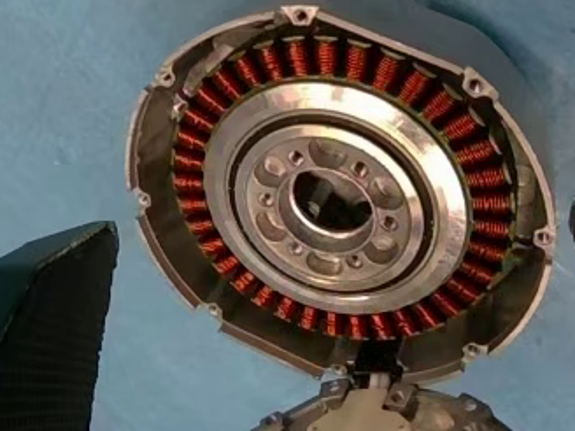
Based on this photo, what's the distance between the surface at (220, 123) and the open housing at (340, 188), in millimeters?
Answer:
It's about 30 mm.
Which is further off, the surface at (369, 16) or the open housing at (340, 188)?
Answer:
The more distant is the open housing at (340, 188).
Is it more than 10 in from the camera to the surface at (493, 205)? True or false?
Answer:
False.
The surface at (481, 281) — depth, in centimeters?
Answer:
15.0 cm, roughly.
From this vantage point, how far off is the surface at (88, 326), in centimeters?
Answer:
The depth is 9.5 cm.
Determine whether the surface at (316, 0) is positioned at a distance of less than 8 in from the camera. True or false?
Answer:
True.
